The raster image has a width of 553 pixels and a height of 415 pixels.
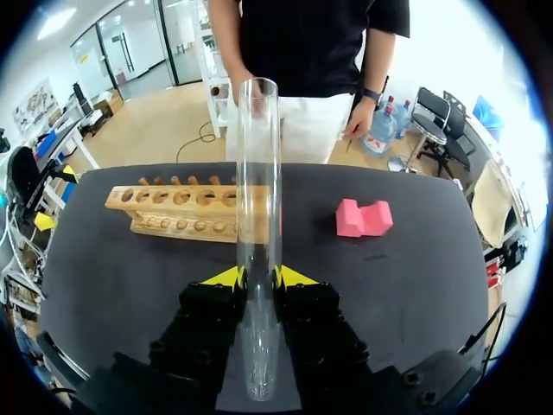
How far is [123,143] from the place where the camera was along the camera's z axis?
1.718m

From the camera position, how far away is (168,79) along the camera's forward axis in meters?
2.687

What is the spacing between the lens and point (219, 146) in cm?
154.2

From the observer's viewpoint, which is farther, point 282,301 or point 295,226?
point 295,226

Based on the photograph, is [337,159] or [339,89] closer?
[339,89]

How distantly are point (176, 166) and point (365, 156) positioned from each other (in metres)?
1.575

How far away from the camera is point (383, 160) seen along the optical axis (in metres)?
1.413

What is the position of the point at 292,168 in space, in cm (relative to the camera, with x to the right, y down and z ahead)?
(4.9, -6.1, 32.9)

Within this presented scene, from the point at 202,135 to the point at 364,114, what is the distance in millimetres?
1598

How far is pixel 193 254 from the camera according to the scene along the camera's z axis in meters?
0.239

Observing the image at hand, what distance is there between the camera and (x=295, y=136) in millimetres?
498

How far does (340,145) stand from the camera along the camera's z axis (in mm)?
1503

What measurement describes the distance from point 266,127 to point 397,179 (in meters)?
0.353

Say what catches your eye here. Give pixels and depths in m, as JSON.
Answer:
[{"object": "test tube", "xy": [260, 217], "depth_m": 0.094}]

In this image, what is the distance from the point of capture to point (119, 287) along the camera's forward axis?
0.198 metres

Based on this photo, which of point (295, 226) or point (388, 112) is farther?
point (388, 112)

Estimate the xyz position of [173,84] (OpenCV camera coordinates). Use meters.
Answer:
(-1.732, -2.202, 2.585)

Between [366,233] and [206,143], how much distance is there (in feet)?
5.274
